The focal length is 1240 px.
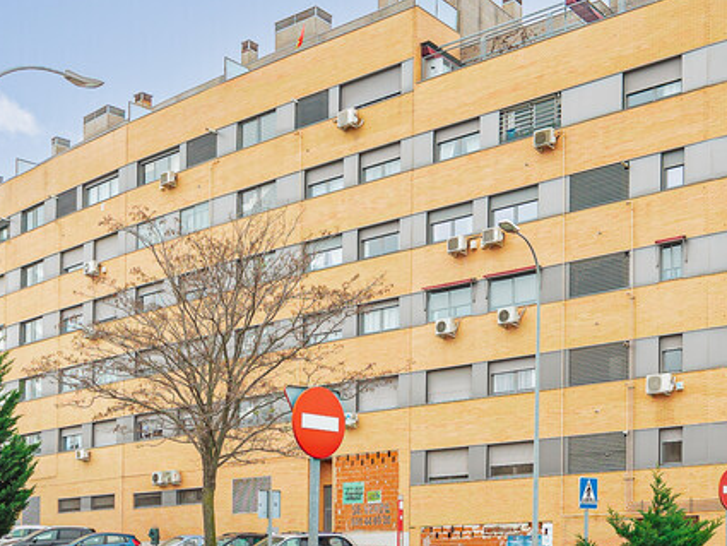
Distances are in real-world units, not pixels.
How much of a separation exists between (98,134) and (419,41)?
22.5 m

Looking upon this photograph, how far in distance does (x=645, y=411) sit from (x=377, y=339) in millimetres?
11671

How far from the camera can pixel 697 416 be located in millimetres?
35729

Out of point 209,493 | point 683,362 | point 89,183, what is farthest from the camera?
point 89,183

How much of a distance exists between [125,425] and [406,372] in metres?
16.7

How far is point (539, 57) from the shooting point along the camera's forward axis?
40954 mm

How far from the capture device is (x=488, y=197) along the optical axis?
138ft

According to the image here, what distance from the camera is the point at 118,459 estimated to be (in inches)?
2216

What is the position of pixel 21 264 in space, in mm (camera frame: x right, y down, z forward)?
(-17718, -467, 64993)

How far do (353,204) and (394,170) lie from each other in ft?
7.16

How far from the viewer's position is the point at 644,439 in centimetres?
3702

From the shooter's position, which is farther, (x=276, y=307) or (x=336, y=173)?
(x=336, y=173)

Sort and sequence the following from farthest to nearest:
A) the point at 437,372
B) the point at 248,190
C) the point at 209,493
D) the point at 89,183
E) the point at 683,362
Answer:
the point at 89,183 > the point at 248,190 > the point at 437,372 > the point at 683,362 > the point at 209,493

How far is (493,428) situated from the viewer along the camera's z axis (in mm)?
41004

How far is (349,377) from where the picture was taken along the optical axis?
36.3 m

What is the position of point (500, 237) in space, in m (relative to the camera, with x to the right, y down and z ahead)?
(4.48, -1.18, 40.49)

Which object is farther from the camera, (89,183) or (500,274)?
(89,183)

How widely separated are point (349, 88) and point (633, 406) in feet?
56.9

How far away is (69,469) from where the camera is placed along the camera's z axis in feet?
195

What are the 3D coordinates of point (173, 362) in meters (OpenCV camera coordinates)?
(-4.76, 2.22, 31.48)

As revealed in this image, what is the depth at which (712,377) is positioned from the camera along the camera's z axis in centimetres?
3542

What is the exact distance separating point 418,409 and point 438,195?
752cm

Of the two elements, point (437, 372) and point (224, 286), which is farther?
point (437, 372)
